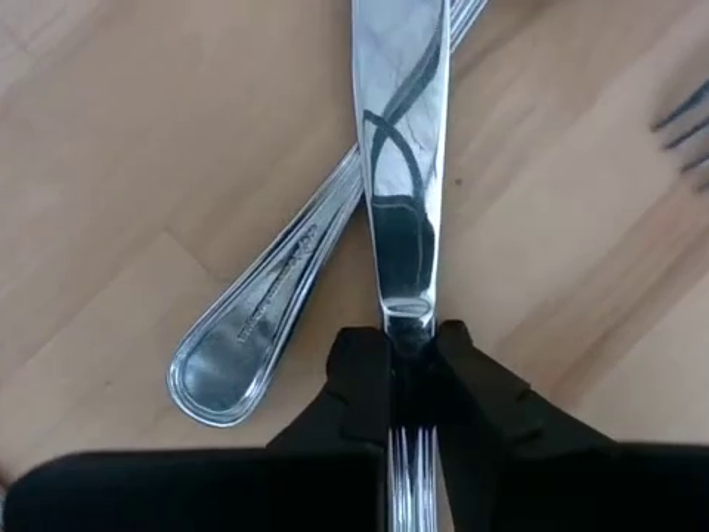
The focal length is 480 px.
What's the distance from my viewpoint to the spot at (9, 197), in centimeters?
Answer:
Approx. 8.6 cm.
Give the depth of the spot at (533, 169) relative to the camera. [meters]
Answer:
Approx. 0.087 m.
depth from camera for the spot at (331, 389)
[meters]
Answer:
Approx. 0.075 m.
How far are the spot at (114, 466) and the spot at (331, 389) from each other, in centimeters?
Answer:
Approx. 4.4 cm.
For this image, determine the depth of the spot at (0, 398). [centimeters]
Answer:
Approx. 8.9 cm.
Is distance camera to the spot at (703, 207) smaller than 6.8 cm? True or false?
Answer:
False.
